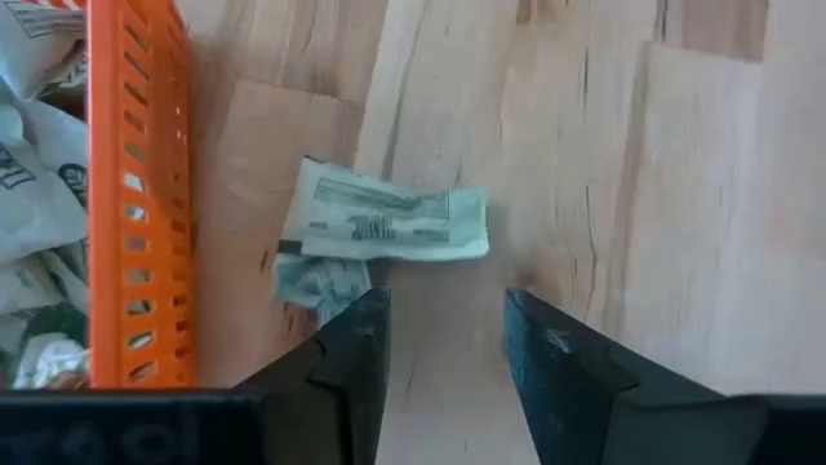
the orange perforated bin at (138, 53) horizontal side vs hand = left
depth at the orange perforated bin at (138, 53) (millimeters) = 100
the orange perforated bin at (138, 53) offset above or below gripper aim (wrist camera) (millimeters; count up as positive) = +63
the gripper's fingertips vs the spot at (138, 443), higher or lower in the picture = higher
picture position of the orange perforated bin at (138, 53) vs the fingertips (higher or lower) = higher
